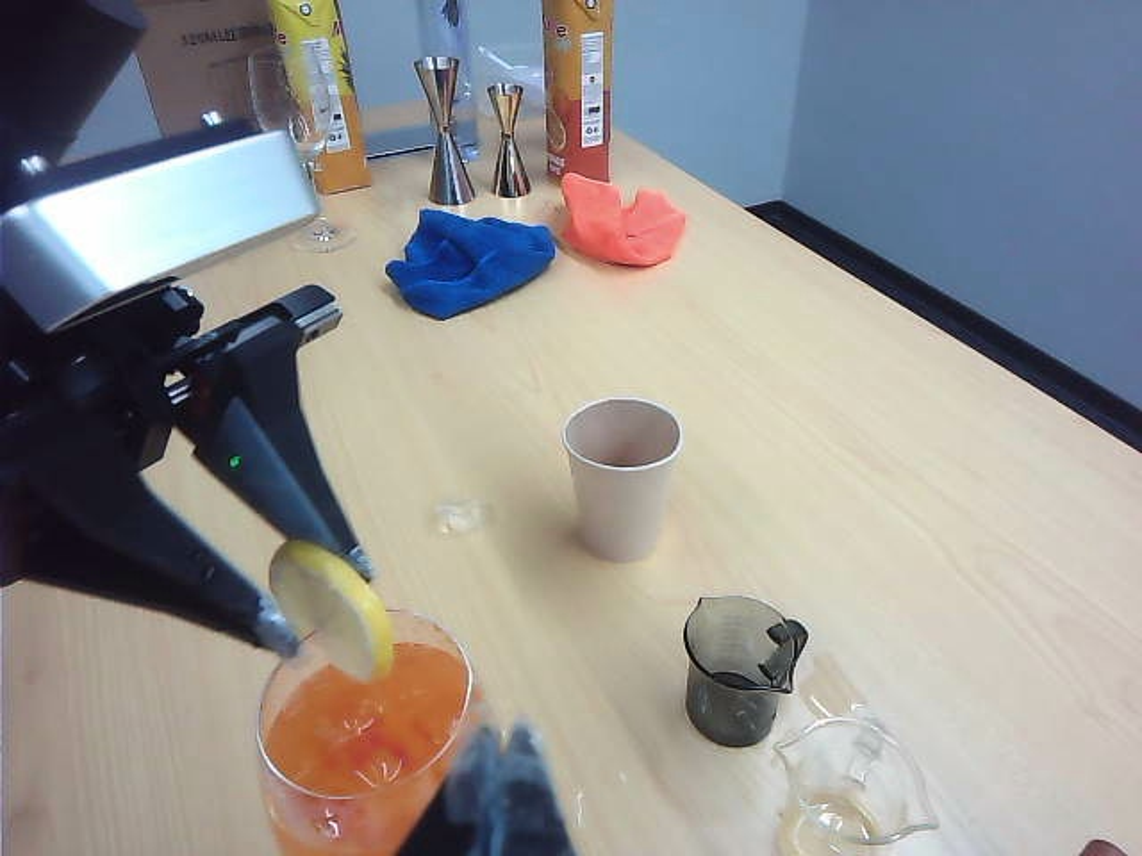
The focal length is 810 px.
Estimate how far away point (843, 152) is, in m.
2.47
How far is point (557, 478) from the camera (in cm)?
61.6
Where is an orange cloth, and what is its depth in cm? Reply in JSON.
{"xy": [623, 218], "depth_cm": 93.3}
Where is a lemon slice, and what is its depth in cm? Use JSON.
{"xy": [336, 612], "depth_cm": 25.1}
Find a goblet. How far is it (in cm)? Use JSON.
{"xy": [359, 732], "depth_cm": 25.9}
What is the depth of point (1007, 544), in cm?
55.8
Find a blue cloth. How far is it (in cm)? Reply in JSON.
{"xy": [468, 259], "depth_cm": 84.5}
